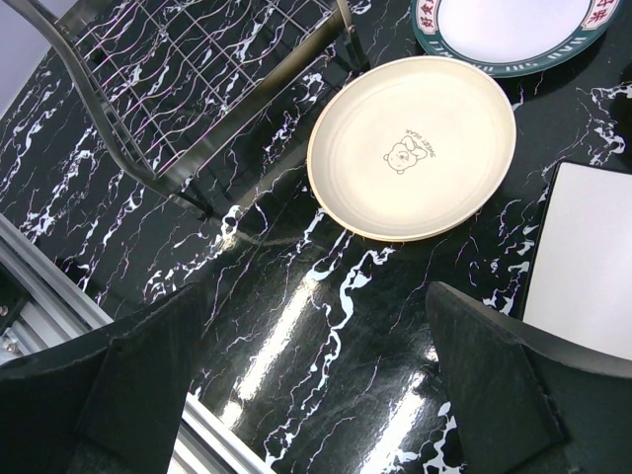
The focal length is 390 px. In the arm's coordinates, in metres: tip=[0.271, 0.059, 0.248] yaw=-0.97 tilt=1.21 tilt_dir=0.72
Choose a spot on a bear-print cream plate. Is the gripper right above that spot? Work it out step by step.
Bear-print cream plate: pixel (411, 148)
Where the gripper would land: (393, 336)
Gap right in the image ≈ 0.032 m
Gap up in the image ≈ 0.185 m
Image right, in the arm's axes = (cos(yaw), sin(yaw)) = (cos(-0.97), sin(-0.97)) = (0.565, -0.825)
Image up, in the arm's axes = (-sin(yaw), cos(yaw)) = (0.825, 0.565)
Move = gap right × image right + gap up × image up = 0.032 × (0.565, -0.825) + 0.185 × (0.825, 0.565) = (0.171, 0.078) m
New position = tip + move = (0.271, 0.059) + (0.171, 0.078) = (0.442, 0.137) m
Length of the move = √(0.171² + 0.078²) = 0.188 m
Lined up (within 0.02 m)? 0.188 ≥ 0.02, so no
